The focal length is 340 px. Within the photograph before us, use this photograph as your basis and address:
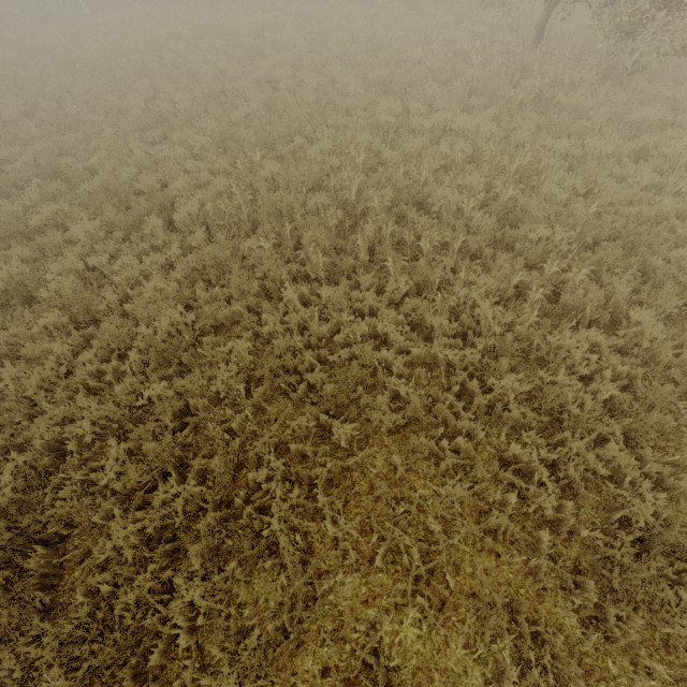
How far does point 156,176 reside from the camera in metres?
8.85

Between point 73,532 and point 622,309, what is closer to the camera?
point 73,532

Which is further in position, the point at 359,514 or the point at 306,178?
the point at 306,178

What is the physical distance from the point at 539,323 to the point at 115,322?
273 inches

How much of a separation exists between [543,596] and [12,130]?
62.2 ft

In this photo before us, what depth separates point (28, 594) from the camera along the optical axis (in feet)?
12.4

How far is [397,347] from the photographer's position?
5188mm

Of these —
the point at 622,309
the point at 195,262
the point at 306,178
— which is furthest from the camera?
the point at 306,178

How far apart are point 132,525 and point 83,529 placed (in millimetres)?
1202

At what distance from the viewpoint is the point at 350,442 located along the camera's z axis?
4621mm

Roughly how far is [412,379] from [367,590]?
248 cm

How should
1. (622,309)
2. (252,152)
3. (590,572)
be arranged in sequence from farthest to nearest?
(252,152), (622,309), (590,572)

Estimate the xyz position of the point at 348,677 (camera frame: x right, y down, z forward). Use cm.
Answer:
(5, 322, 330)

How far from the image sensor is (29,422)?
17.3 ft

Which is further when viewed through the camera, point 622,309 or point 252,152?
point 252,152

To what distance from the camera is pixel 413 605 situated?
356 centimetres

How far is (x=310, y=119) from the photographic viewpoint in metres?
9.66

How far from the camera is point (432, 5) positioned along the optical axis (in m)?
14.8

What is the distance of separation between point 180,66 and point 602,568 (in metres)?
19.0

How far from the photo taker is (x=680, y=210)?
242 inches

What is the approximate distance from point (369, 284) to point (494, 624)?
4.79 meters

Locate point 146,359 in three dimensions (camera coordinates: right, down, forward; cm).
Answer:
(-297, 23, 518)

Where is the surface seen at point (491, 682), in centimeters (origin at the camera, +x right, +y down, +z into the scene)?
(137, 313, 318)
